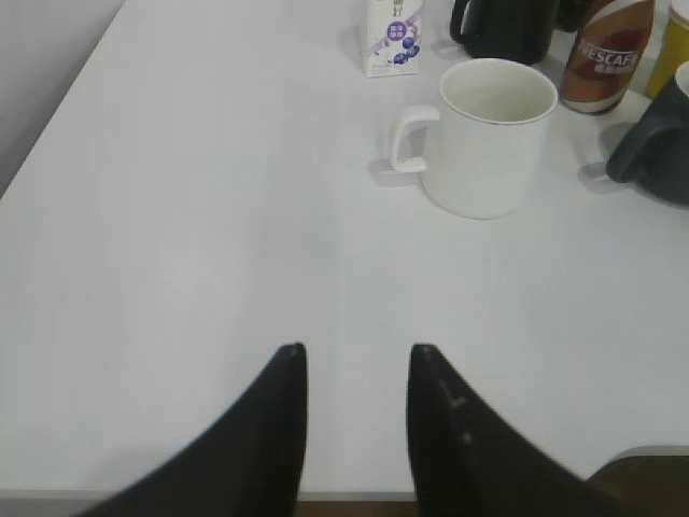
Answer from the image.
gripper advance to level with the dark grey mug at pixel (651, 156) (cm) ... 29
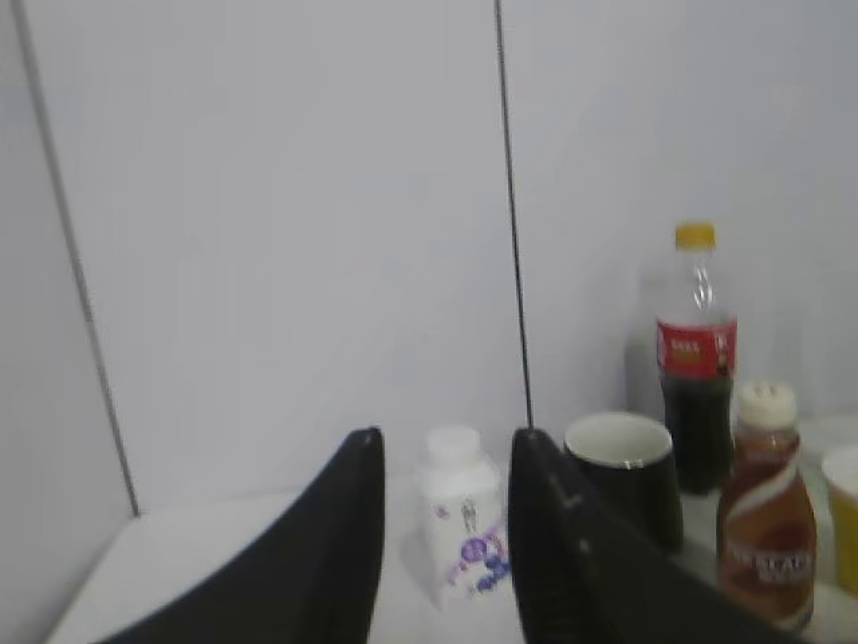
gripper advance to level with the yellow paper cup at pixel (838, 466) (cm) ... 29
